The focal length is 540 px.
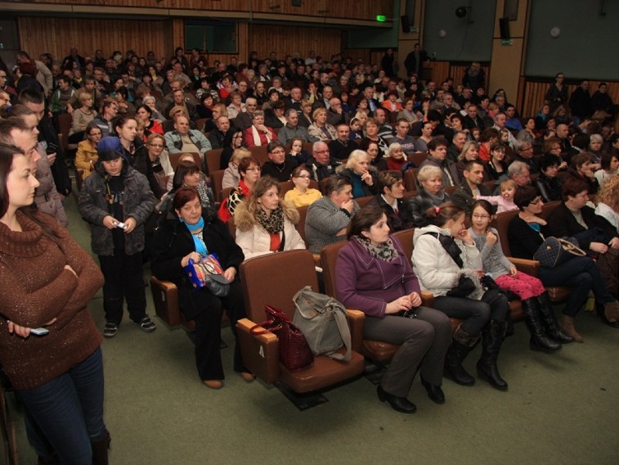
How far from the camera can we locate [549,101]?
471 inches

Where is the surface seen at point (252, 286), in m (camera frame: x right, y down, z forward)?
(-0.33, 0.31, 3.10)

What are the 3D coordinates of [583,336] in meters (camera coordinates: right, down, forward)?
(2.11, 0.80, 4.21)

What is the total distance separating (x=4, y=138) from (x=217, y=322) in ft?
4.97

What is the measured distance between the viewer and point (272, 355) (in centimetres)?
282

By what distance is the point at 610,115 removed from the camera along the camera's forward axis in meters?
11.2

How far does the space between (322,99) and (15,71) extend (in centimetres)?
558

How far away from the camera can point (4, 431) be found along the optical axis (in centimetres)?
233

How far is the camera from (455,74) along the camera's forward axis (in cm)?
1481

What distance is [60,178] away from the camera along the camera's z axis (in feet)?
14.3

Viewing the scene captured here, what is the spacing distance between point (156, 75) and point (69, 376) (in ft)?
34.0

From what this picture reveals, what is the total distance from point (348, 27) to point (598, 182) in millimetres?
11888

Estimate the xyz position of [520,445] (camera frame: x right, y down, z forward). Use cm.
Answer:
(113, 114, 291)

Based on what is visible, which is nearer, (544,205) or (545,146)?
(544,205)

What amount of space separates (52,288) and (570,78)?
13031 mm

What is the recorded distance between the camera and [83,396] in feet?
6.72

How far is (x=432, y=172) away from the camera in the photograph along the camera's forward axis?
451 cm

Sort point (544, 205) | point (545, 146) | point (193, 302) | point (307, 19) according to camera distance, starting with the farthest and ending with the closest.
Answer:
point (307, 19) → point (545, 146) → point (544, 205) → point (193, 302)

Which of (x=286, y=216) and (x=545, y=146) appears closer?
(x=286, y=216)

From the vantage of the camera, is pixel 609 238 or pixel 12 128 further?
pixel 609 238

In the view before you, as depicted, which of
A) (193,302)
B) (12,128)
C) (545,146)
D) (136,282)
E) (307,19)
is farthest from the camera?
(307,19)

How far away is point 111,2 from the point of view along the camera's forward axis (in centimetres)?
1188

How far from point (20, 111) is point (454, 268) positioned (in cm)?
293
